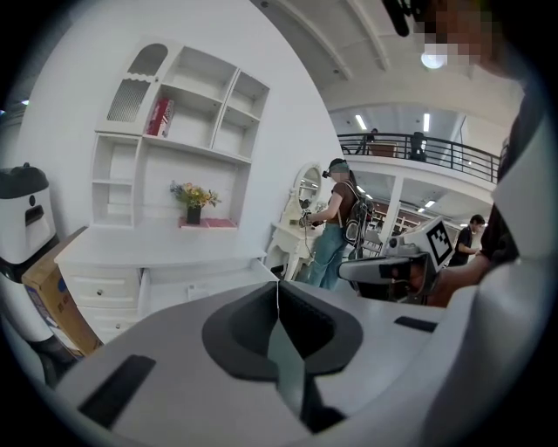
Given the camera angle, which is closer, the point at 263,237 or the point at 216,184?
the point at 216,184

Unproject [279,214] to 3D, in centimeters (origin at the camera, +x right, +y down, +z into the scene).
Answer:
(1.5, -7.3, 153.7)

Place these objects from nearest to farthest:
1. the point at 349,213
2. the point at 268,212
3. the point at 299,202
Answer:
the point at 349,213, the point at 268,212, the point at 299,202

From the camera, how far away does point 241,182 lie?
98.1 centimetres

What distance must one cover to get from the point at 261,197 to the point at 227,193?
14.25 inches

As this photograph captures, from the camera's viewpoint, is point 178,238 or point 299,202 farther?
point 299,202

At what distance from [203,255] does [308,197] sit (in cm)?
154.5

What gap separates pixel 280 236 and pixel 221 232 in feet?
2.304

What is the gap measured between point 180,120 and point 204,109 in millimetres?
191

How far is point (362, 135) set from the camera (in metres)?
3.506

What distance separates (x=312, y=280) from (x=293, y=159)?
139.4cm

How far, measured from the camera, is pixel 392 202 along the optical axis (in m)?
2.830

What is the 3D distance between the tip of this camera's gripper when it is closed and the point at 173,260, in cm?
55.2

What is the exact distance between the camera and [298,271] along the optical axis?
181.4 cm

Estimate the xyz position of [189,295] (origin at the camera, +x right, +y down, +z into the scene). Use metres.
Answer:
(-0.352, 0.299, 0.424)

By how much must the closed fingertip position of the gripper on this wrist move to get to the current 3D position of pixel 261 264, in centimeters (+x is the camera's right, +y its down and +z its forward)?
(-9.8, 18.8, 59.5)

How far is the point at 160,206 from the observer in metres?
0.763

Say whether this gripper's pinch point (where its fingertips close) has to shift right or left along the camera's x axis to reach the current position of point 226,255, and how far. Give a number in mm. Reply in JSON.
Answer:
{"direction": "left", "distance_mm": 259}

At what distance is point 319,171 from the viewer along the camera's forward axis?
1.700 meters

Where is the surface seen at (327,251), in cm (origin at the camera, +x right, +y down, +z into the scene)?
(48.9, 31.2, 124.4)

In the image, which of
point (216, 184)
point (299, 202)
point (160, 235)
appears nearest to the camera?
point (160, 235)

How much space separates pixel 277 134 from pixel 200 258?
4.261 ft

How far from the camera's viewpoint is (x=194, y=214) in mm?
795

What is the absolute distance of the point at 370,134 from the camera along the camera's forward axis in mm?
3286

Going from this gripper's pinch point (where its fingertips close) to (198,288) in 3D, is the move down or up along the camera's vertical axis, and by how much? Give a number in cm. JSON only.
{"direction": "down", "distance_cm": 23.8}

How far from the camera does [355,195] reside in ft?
3.768

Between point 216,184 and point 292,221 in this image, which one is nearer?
point 216,184
